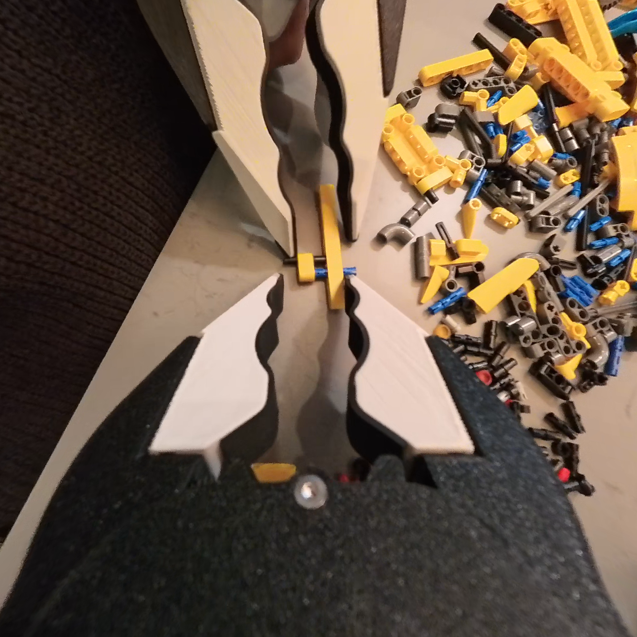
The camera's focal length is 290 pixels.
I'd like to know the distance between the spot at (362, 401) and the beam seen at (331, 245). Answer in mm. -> 101 mm
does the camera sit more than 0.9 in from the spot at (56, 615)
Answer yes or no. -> Yes
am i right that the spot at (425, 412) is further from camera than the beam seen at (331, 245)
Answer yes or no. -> No
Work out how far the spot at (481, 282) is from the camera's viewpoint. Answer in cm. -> 16 cm
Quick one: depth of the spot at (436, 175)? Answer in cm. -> 17 cm
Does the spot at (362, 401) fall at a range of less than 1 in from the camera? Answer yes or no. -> No
